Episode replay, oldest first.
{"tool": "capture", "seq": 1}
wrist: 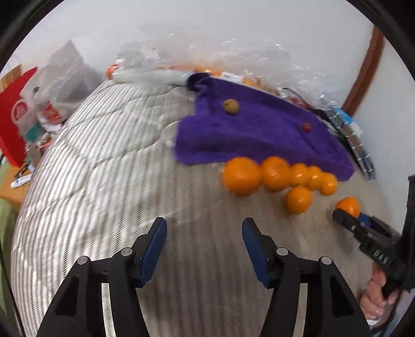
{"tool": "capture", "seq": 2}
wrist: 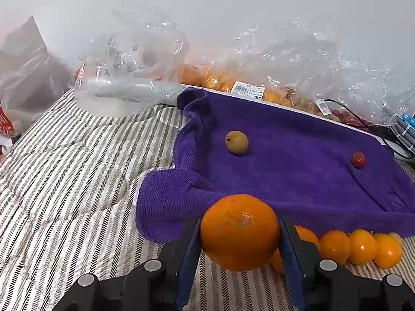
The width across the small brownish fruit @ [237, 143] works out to 1.1 inches.
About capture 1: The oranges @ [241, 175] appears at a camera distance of 5.8 inches.
